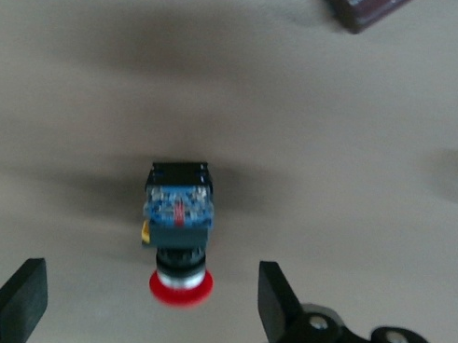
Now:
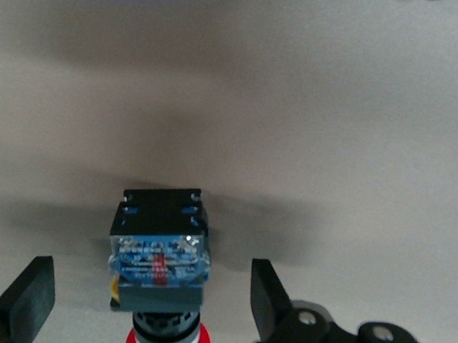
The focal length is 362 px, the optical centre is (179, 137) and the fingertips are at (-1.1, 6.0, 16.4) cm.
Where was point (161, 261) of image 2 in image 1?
[180, 208]
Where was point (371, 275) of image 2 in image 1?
[332, 230]
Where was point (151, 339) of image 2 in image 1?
[170, 269]
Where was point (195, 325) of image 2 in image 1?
[202, 262]
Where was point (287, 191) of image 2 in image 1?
[268, 164]
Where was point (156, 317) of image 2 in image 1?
[174, 252]
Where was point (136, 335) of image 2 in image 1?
[159, 268]
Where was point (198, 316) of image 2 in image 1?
[204, 255]
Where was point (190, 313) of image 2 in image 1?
[199, 250]
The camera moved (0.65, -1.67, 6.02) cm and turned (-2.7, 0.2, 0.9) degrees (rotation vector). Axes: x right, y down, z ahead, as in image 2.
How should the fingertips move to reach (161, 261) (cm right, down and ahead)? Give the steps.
In image 1: (180, 208)
Lens distortion: small
With the camera's turn undone = (180, 208) rotated by (2.7, -0.2, -0.9) degrees = (180, 190)
Disparity in y = 190 - 261 = -71 px
Pixels from centre = 190 - 137 = 53 px
Depth = (focal length · move down - pixels from centre · move ahead) / disparity = (362 · (-1.67) - 53 · 6.02) / (-71) = (-604.54 - 319.06) / (-71) = -923.6 / (-71) = 13.0 cm
Right of the camera = (x - centre x) · depth / focal length = (161 - 179) · 13.0 / 362 = -0.6 cm
Down from the camera = (y - centre y) · depth / focal length = (261 - 137) · 13.0 / 362 = 4.5 cm
From the fingertips = (right, down, depth) - fingertips = (-0.6, 4.5, 13.0) - (-1.1, 6.0, 16.4) = (0.5, -1.5, -3.4) cm
Would the fingertips close on that exact spot? no
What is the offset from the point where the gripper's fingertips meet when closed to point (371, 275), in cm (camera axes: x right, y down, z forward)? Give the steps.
In image 1: (332, 230)
Lens distortion: small
With the camera's turn undone = (332, 230) rotated by (2.7, -0.2, -0.9) degrees = (330, 210)
Disparity in y = 210 - 275 = -65 px
Pixels from centre = 210 - 137 = 73 px
Depth = (focal length · move down - pixels from centre · move ahead) / disparity = (362 · (-1.67) - 73 · 6.02) / (-65) = (-604.54 - 439.46) / (-65) = -1044 / (-65) = 16.1 cm
Right of the camera ≈ 8.7 cm
Down from the camera ≈ 6.2 cm
From the fingertips = (right, down, depth) - fingertips = (8.7, 6.2, 16.1) - (-1.1, 6.0, 16.4) = (9.8, 0.2, -0.3) cm
Would the fingertips close on that exact spot? no
